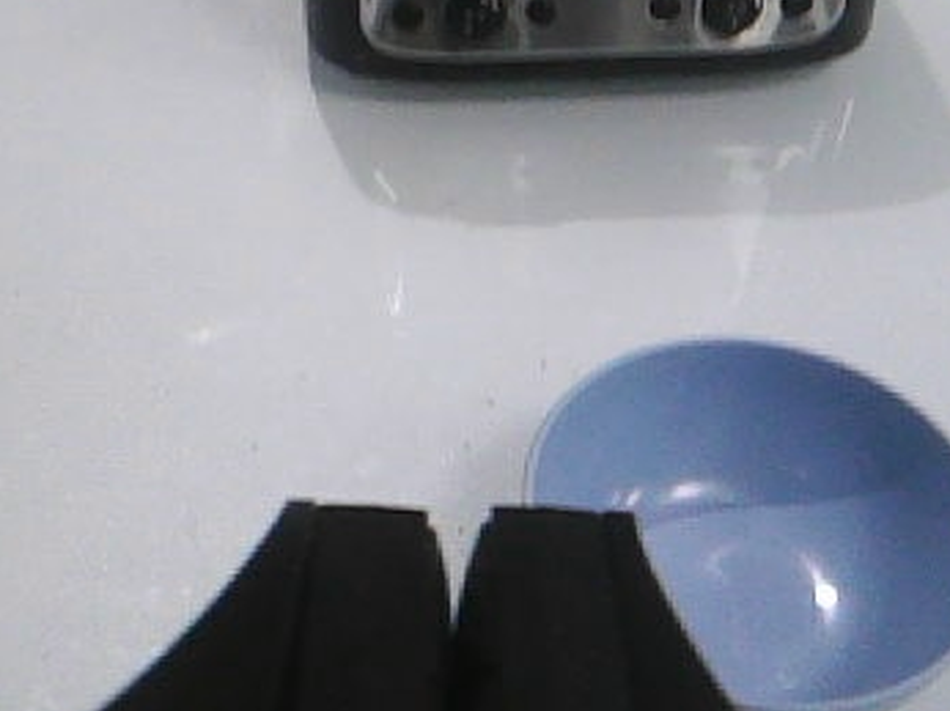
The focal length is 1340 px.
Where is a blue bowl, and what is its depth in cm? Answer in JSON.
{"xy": [816, 522], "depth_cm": 44.0}
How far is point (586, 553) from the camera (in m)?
0.108
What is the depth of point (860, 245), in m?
0.555
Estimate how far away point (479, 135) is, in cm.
61.1
